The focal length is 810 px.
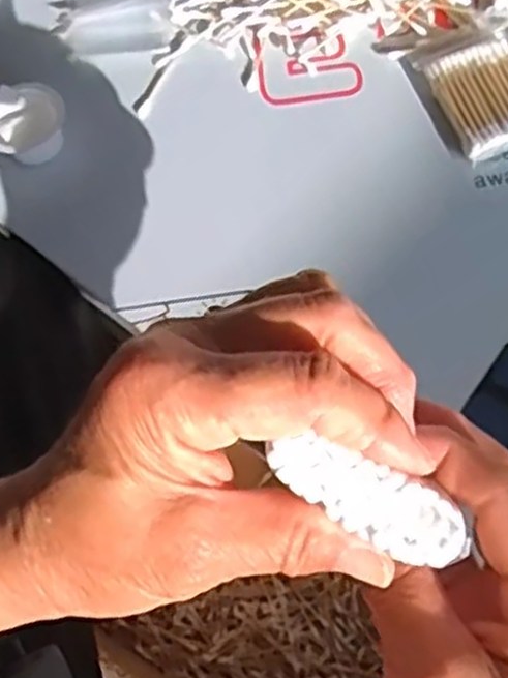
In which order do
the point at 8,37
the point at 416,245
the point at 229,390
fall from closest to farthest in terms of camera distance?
the point at 229,390 < the point at 416,245 < the point at 8,37

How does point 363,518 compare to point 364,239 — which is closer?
point 363,518

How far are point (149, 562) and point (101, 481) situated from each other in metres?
0.024

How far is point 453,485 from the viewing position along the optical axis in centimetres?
23.7

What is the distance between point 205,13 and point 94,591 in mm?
457

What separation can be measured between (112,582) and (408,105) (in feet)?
1.292

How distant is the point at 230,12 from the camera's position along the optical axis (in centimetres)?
55.8

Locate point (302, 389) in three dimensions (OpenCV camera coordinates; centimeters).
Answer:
(1.2, 1.2, 20.2)

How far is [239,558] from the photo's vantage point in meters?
0.216

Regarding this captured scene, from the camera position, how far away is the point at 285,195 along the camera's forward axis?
52.0 centimetres

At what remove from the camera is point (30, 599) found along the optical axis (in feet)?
0.762

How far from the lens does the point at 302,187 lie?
520 mm

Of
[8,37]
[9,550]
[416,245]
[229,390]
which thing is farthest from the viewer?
[8,37]

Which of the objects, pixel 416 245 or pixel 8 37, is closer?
pixel 416 245

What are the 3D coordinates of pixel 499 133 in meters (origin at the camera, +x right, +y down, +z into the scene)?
(0.152, -0.127, 0.488)

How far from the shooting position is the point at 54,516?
0.717 feet

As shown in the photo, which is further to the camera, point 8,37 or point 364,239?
point 8,37

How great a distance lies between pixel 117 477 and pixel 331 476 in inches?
2.20

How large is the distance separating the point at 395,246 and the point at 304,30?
173 millimetres

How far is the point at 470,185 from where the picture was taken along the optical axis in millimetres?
501

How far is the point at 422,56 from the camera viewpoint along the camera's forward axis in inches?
20.87

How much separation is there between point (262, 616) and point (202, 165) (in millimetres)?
489

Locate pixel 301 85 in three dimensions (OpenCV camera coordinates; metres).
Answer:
(0.033, -0.174, 0.546)
